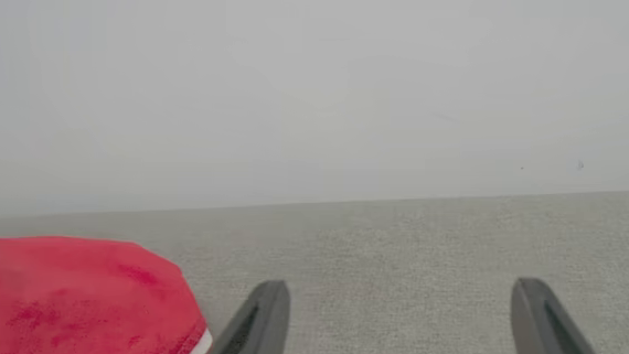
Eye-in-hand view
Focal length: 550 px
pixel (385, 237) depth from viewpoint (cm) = 39.3
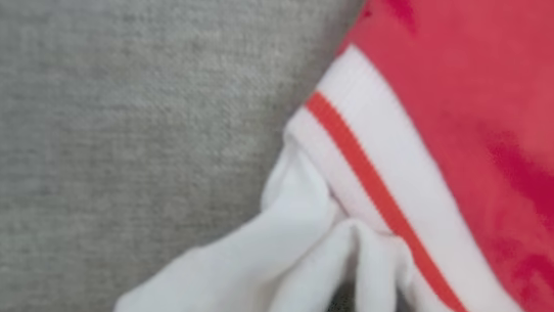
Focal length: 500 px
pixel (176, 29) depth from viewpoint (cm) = 11.1
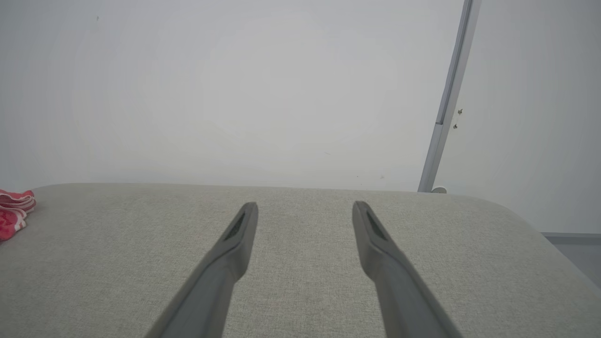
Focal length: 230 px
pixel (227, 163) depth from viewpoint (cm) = 63.2
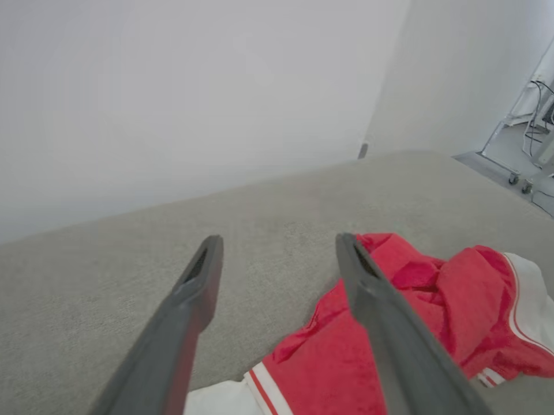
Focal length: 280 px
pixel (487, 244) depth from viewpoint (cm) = 40.7
